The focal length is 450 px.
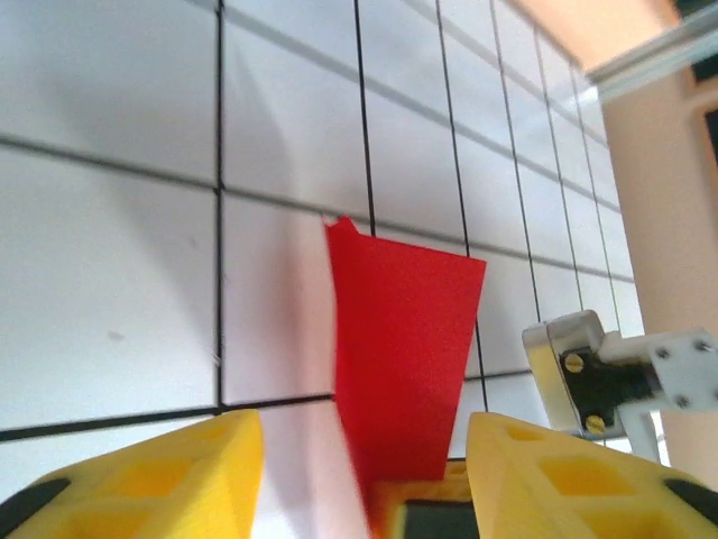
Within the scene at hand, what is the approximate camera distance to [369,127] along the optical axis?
11.45 inches

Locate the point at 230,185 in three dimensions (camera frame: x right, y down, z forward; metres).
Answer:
(-0.061, -0.041, 0.213)

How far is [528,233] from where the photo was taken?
0.41 m

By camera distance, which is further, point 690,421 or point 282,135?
point 690,421

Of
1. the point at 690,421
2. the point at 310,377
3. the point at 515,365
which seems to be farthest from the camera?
the point at 690,421

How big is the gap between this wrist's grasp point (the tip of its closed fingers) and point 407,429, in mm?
98

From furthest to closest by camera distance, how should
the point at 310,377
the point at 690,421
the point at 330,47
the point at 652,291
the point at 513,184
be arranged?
the point at 652,291 > the point at 690,421 > the point at 513,184 > the point at 330,47 > the point at 310,377

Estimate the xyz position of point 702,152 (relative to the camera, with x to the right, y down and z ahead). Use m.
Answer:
(0.475, -0.165, 0.604)

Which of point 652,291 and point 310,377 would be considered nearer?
point 310,377

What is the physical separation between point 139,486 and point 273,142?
194 mm

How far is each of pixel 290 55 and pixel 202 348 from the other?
0.17 metres

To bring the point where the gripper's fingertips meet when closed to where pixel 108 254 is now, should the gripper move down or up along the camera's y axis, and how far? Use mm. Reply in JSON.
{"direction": "up", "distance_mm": 41}

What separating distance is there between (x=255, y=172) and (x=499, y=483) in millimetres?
188

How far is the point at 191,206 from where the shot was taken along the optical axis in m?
0.20

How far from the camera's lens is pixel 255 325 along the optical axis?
0.21m

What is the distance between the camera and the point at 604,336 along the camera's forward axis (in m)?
0.14

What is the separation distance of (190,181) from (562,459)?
183 mm

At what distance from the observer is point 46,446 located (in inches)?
5.79

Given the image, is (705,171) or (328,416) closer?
(328,416)

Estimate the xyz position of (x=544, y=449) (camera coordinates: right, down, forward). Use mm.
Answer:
(31, 29, 73)

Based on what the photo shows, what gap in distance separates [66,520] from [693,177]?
0.76 meters

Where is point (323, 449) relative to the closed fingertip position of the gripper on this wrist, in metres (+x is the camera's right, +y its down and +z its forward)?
(-0.018, 0.054, 0.125)

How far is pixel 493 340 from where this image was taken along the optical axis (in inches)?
13.31

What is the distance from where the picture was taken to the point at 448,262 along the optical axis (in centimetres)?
17.7

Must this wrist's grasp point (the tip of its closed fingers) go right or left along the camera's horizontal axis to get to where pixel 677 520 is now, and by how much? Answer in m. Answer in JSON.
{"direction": "right", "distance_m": 0.039}

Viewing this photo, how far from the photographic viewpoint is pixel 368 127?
290 mm

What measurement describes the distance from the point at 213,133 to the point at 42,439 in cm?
14.4
